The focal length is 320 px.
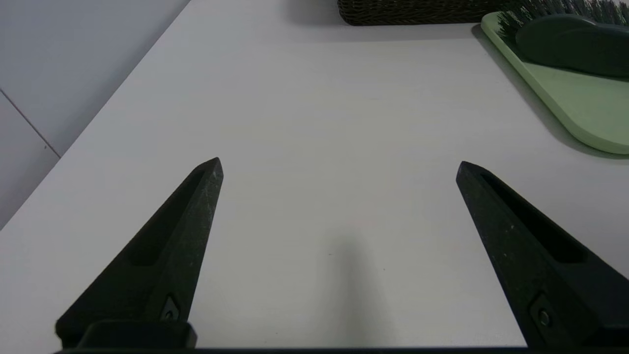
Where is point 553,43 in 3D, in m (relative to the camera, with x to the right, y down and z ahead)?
(0.240, -0.136, 0.314)

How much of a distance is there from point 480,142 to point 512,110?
0.204 feet

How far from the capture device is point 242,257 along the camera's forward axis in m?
0.195

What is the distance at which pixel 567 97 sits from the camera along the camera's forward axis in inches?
11.48

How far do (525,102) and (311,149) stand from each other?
0.683 ft

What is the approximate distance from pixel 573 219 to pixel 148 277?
245 millimetres

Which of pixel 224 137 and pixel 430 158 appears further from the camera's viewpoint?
pixel 224 137

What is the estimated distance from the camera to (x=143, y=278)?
7.0 cm

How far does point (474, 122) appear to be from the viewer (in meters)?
0.276

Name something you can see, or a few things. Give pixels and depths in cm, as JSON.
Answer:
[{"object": "tray", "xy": [580, 113], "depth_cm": 27.5}]

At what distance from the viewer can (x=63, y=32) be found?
288 mm

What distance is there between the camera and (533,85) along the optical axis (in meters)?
0.301

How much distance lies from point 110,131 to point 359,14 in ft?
1.070

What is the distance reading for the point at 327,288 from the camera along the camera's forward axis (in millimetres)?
180

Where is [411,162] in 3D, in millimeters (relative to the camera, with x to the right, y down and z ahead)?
(75, -13, 246)

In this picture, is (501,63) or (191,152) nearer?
(191,152)

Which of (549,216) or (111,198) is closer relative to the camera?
(549,216)

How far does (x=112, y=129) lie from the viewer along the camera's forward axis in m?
0.293
